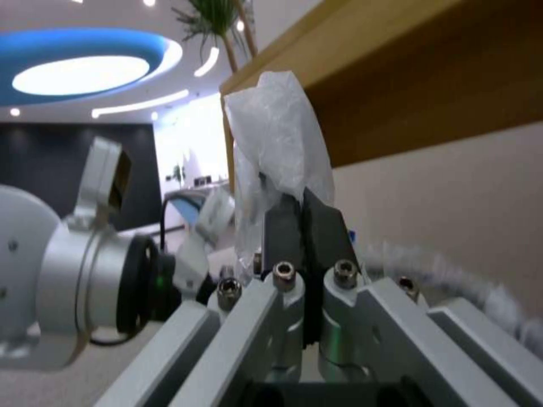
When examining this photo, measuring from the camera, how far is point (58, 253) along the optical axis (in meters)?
0.219

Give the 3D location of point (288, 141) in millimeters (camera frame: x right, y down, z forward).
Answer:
(9, -23, 140)

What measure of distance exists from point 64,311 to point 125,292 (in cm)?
4.5

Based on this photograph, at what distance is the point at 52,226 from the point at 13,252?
0.027 metres

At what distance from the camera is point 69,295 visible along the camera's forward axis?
0.217 m

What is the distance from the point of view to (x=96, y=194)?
23.9 centimetres

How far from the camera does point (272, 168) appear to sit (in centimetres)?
13.7

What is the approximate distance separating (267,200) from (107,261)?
0.541 feet

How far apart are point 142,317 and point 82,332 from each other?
0.044 metres

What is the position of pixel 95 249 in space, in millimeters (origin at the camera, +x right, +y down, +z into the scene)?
(-145, 29, 228)

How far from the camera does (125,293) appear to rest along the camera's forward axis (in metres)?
0.225

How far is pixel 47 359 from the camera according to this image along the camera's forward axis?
223 mm

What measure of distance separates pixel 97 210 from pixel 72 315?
66 millimetres

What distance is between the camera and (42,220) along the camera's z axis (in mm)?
225

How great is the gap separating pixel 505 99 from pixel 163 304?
69.5 centimetres

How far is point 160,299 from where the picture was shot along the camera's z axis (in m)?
0.241

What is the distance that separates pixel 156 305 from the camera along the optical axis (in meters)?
0.240

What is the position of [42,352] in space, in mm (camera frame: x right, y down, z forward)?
(-182, 90, 220)
